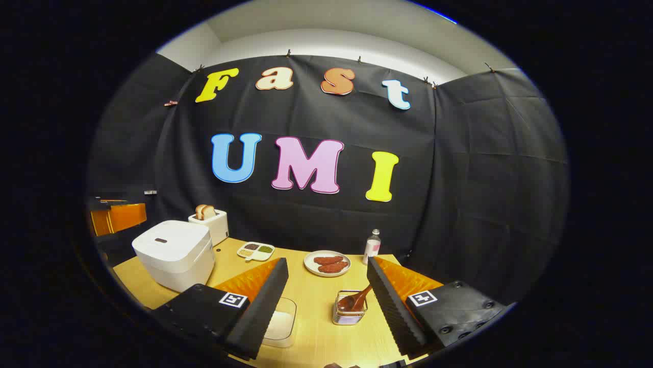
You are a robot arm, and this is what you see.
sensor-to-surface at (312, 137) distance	80.7 cm
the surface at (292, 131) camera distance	79.1 cm
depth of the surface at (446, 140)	82.7 cm
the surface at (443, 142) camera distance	85.2 cm
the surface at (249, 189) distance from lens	80.3 cm
